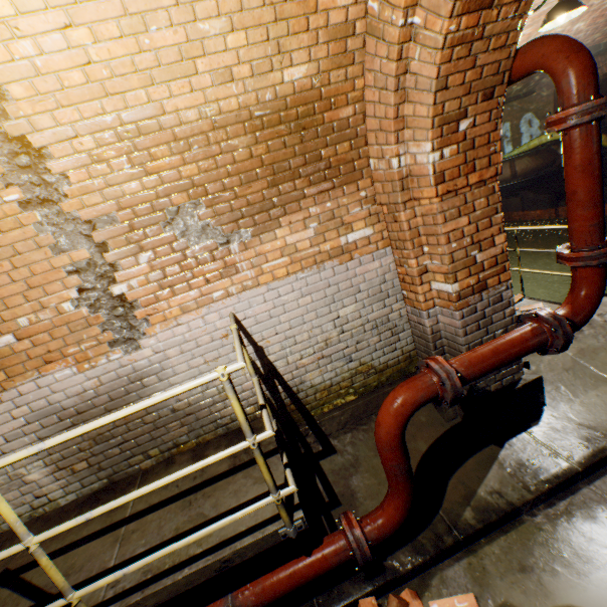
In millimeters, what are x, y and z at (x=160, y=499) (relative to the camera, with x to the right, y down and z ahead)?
(-1263, 1734, 2792)

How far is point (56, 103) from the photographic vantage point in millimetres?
2119

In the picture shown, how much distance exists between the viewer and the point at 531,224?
16060 millimetres

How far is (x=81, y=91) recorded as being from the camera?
213 cm

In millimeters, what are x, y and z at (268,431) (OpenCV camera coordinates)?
(-219, 809, 2008)

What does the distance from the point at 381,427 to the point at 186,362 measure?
1956mm

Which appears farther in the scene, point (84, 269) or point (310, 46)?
point (84, 269)

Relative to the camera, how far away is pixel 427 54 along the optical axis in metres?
2.29

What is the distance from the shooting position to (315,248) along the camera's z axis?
10.8ft

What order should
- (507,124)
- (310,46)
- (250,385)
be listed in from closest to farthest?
(310,46), (250,385), (507,124)

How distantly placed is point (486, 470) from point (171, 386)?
315cm

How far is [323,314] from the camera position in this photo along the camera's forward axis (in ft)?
11.4

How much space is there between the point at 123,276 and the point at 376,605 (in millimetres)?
3270

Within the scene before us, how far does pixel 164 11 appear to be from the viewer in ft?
6.56

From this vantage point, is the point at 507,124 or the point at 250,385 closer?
the point at 250,385

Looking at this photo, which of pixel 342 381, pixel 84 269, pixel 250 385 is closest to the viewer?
pixel 84 269

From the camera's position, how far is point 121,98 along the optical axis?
2237 millimetres

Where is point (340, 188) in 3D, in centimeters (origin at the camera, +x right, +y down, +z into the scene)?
(36, -113, 318)

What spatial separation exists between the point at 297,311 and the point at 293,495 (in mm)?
1687

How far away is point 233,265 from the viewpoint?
3.09m

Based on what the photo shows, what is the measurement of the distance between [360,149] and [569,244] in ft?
6.36

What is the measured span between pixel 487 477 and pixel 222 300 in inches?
118

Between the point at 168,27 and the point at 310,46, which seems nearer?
the point at 168,27
